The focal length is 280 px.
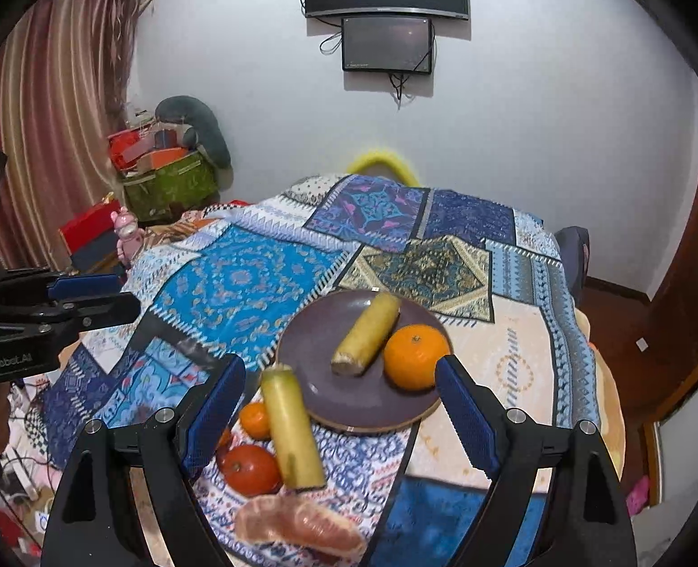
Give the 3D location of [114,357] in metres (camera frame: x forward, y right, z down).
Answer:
(0.290, -0.343, 0.108)

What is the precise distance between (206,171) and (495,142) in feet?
5.096

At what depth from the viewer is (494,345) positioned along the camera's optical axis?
0.312 meters

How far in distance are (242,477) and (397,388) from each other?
17.4cm

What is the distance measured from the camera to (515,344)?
308 mm

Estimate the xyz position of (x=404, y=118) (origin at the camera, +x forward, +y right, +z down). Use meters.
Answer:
(1.108, 0.260, -0.763)

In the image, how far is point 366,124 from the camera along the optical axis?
1.171 meters

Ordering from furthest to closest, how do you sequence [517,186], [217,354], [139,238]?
1. [517,186]
2. [139,238]
3. [217,354]

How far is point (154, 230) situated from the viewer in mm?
845

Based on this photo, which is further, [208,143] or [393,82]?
[208,143]

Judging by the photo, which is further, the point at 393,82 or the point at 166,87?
the point at 166,87

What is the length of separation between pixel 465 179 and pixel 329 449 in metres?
1.321

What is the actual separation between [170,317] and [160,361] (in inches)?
3.08

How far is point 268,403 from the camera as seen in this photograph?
8.61 inches

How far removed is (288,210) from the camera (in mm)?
553

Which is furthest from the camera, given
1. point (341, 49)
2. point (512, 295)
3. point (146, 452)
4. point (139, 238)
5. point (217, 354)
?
point (341, 49)

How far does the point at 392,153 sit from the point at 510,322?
3.670 ft

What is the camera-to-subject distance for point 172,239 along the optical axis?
2.563 ft

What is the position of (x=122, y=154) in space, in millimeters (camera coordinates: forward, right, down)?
(1017, -1227, -714)

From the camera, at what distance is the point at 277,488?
0.593 feet

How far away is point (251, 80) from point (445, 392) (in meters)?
1.605

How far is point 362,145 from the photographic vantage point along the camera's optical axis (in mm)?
1241

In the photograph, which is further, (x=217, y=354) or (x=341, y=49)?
(x=341, y=49)
